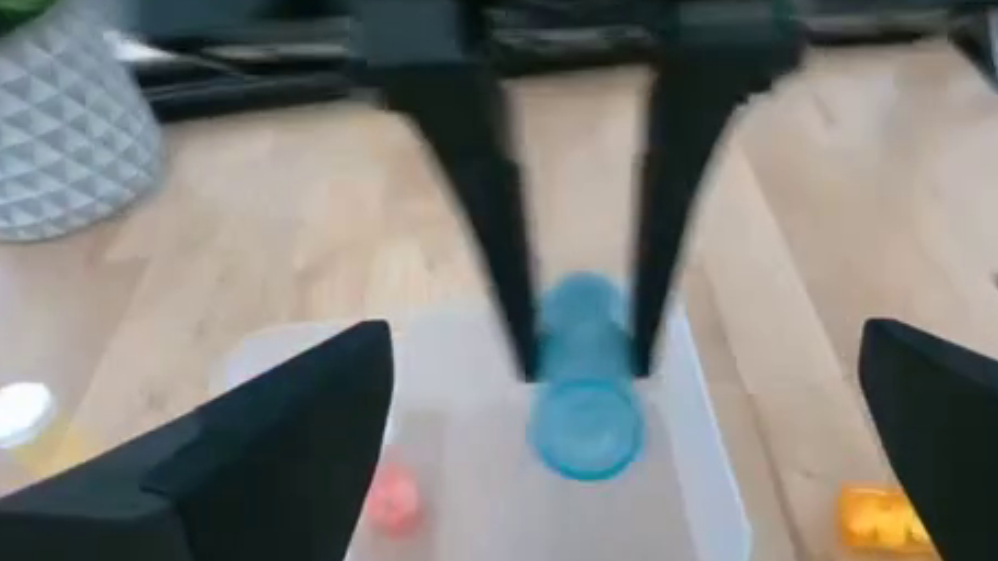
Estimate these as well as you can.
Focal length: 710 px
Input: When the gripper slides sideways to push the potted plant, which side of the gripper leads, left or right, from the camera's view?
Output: Left
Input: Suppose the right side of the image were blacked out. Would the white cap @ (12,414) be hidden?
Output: No
